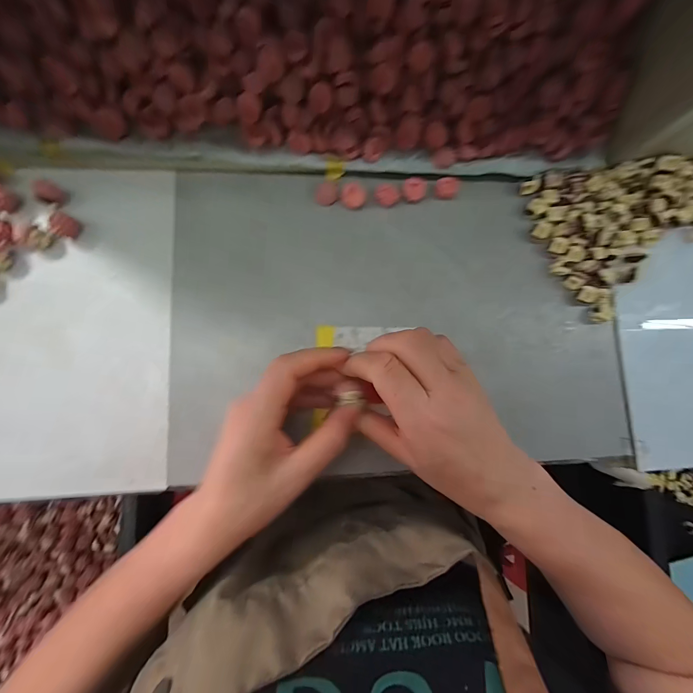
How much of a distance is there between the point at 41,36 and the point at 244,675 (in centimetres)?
43.8

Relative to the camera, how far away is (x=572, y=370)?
295 mm

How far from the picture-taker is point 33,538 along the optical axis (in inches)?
17.83

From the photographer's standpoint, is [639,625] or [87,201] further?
[87,201]

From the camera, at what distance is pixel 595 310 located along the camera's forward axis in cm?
28.4

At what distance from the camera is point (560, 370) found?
29.5 cm

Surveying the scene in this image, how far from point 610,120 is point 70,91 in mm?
444

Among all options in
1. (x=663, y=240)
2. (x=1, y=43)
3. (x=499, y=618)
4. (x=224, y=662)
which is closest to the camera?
(x=224, y=662)

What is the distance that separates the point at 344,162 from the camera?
271mm

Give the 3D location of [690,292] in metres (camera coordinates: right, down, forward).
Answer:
(0.350, -0.055, 0.314)

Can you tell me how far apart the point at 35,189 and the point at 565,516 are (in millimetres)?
461

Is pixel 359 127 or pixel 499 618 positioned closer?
pixel 499 618

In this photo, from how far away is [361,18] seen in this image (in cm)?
23.4

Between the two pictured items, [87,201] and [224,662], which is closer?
[224,662]

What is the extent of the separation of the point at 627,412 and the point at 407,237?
0.844ft

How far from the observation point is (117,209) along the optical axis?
0.858ft

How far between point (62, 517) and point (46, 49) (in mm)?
561

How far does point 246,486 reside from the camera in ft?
0.612

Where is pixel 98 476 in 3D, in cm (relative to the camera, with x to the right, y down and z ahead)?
(-19.3, 10.1, 24.0)

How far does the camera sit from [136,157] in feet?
0.846

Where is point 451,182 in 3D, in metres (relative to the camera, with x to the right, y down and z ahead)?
(0.097, -0.152, 0.286)

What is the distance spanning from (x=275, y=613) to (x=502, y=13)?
17.78 inches

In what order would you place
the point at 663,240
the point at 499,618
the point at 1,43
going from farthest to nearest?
the point at 663,240, the point at 1,43, the point at 499,618
